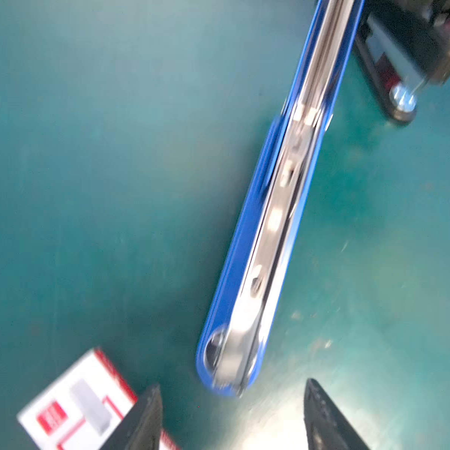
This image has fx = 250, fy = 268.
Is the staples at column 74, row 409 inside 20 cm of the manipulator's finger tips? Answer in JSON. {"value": true}
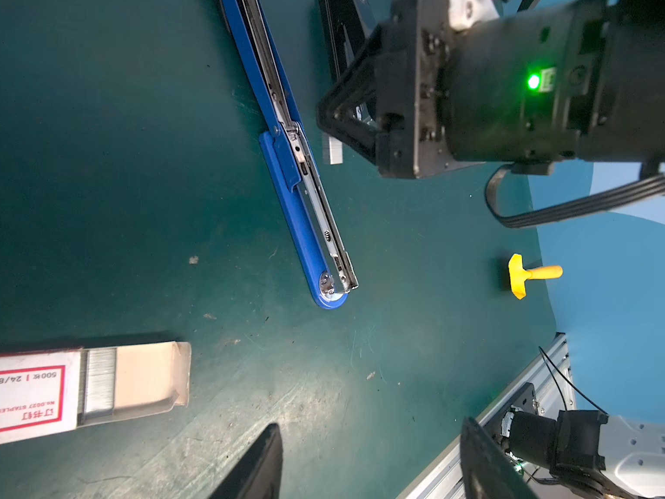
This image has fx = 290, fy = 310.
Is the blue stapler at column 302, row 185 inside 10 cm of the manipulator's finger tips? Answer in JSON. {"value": false}
